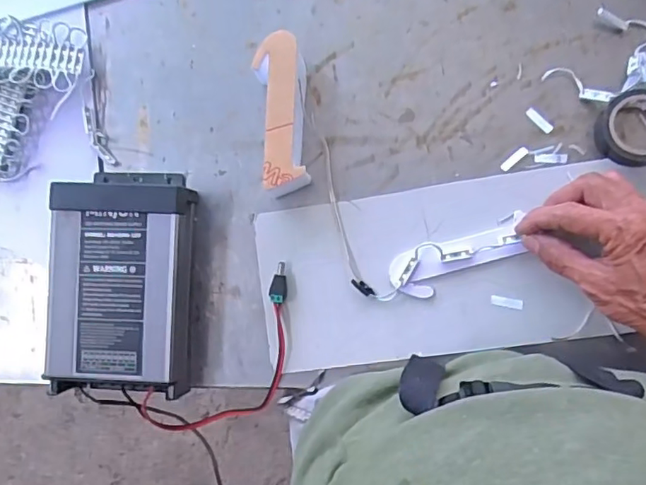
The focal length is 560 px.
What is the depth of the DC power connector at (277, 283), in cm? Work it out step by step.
Opposite edges: (280, 261), (276, 304)
True size ≈ 3.7 cm
Apparent size = sqrt((280 - 276)^2 + (304 - 261)^2) = 43 px
Depth = focal length * true size / apparent size = 560 * 3.7 / 43 = 48.2 cm
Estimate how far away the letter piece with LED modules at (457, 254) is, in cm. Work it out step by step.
Opposite edges: (389, 279), (524, 214)
True size ≈ 12.2 cm
Apparent size = sqrt((524 - 389)^2 + (279 - 214)^2) = 150 px
Depth = focal length * true size / apparent size = 560 * 12.2 / 150 = 45.5 cm
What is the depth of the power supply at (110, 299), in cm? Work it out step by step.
Opposite edges: (125, 172), (115, 390)
True size ≈ 18.6 cm
Apparent size = sqrt((125 - 115)^2 + (390 - 172)^2) = 218 px
Depth = focal length * true size / apparent size = 560 * 18.6 / 218 = 47.8 cm
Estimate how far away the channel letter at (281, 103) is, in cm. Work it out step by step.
Opposite edges: (274, 32), (290, 193)
True size ≈ 13.6 cm
Apparent size = sqrt((290 - 274)^2 + (193 - 32)^2) = 162 px
Depth = focal length * true size / apparent size = 560 * 13.6 / 162 = 47.0 cm
